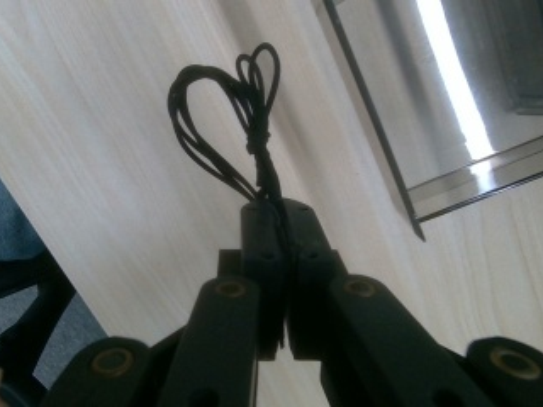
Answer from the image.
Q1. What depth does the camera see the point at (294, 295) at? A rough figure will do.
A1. 8cm.

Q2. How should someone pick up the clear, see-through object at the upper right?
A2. Gently, holding its sides

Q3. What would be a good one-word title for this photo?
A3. Cord

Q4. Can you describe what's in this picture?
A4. A black gripper is at a looped, tied bundle of thin black cord above a pale wood-grain tabletop, with a clear, straight-edged object to one side and part of a black chair-like object on the blue-grey floor.

